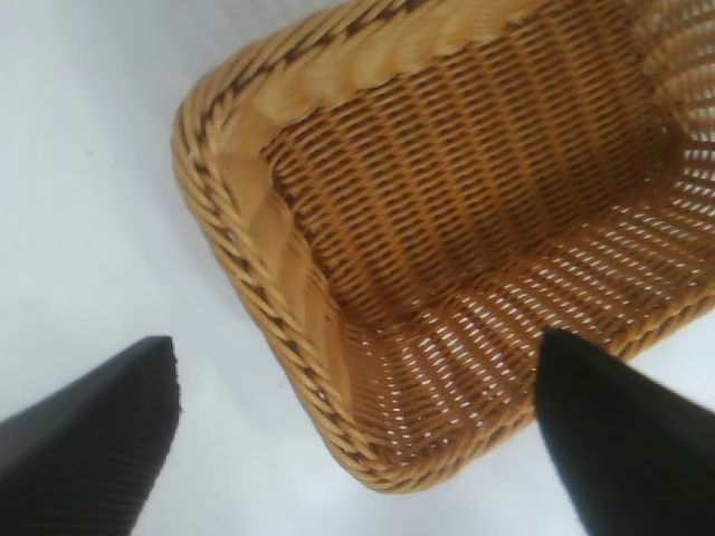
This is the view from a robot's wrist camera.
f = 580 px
How far away does point x=461, y=185 sit from the point where this was shot?
0.305 m
What's the range from the camera to point x=199, y=156?
0.186 m
How far away does point x=337, y=227 sit from the point where this was shot?
0.290 m
How far would I have to move to get from point x=150, y=326 to point x=106, y=508 in a straight line?
0.204 m
